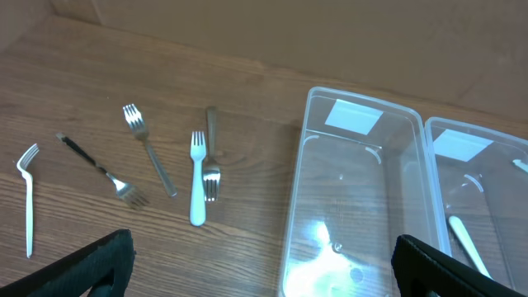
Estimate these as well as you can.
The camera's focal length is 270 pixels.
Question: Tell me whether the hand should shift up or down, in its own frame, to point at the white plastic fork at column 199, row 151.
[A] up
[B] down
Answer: B

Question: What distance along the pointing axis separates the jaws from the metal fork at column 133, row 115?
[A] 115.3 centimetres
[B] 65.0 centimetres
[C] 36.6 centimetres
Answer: C

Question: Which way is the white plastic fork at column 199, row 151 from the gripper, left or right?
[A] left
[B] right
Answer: A

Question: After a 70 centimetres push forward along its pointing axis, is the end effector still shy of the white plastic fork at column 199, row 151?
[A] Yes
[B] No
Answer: B

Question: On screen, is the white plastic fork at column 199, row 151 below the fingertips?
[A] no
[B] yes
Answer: A

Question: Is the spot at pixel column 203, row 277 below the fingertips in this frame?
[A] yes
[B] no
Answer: A

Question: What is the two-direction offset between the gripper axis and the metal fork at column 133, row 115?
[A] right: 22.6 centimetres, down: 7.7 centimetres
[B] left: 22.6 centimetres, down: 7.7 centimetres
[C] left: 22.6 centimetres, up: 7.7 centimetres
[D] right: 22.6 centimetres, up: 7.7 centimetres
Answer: B

